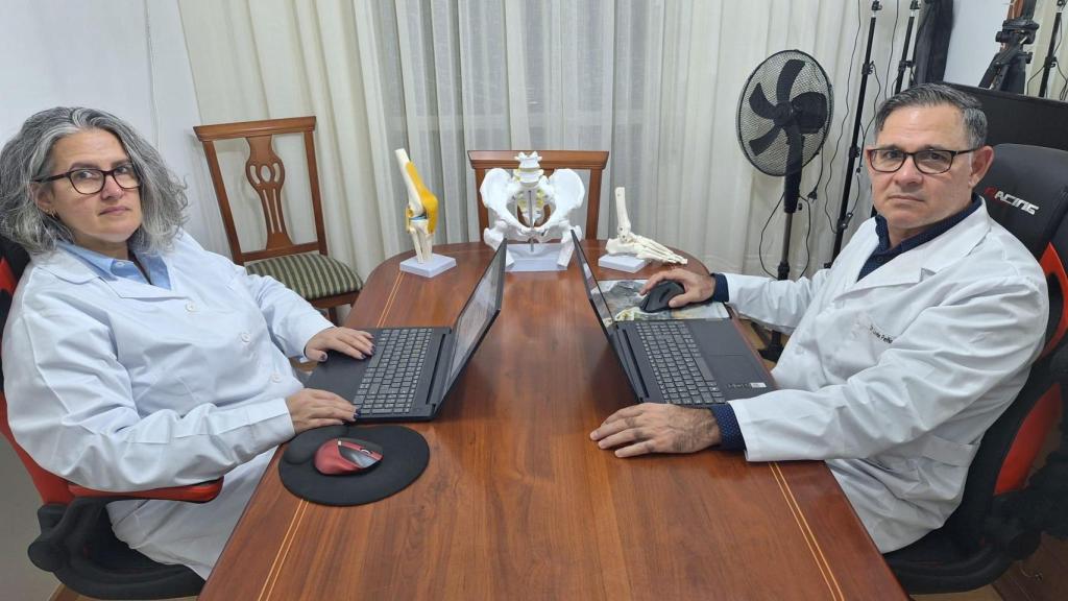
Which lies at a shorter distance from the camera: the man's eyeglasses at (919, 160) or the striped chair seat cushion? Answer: man's eyeglasses
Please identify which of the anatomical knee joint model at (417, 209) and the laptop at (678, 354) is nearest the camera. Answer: laptop
